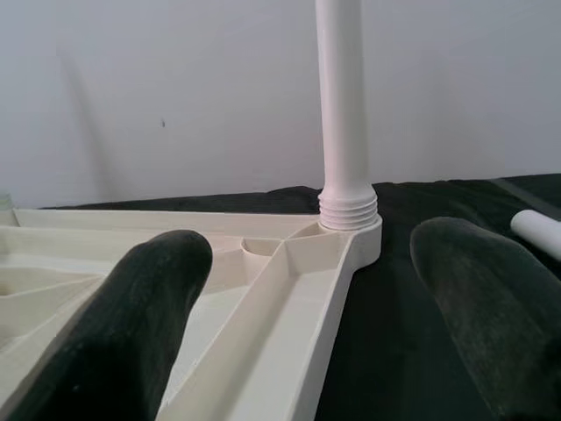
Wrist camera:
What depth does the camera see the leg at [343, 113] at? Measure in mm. 295
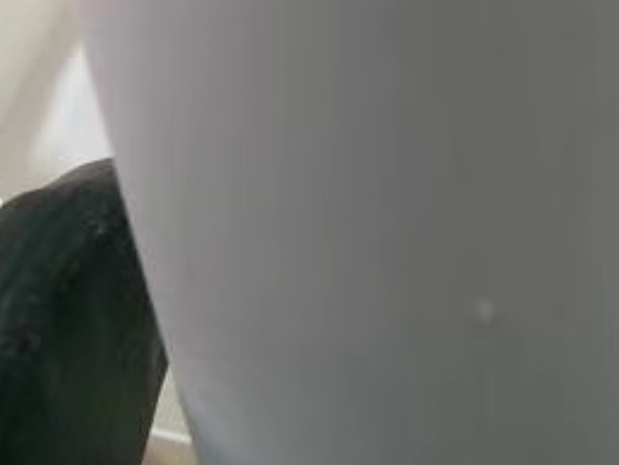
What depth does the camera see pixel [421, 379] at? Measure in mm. 63
